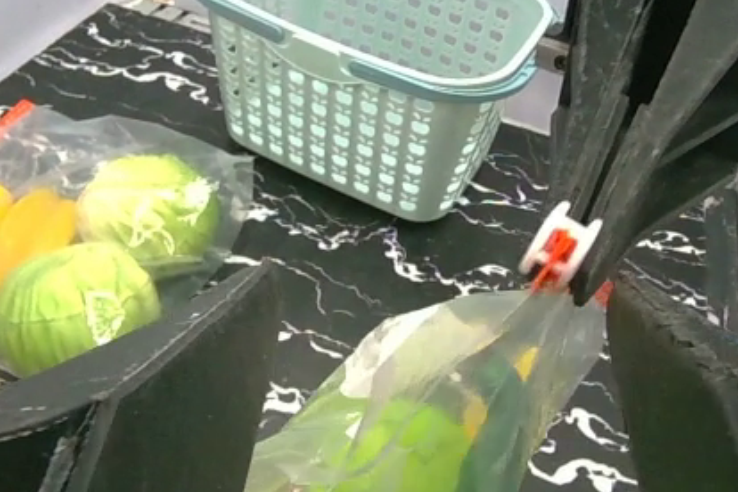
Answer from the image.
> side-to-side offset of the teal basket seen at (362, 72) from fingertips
The lateral shift required before the jaws line up with the teal basket seen at (362, 72) is 6.2cm to the left.
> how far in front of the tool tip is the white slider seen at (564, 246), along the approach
To be level with the white slider seen at (564, 246), the gripper must still advance 1.1cm.
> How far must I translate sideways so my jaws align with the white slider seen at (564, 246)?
The left-right offset of the white slider seen at (564, 246) with respect to the end effector is 2.8cm to the right.
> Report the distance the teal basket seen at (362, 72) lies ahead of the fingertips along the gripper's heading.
Moving straight along its axis, the tool tip reaches the level of the teal basket seen at (362, 72) after 31.8cm.
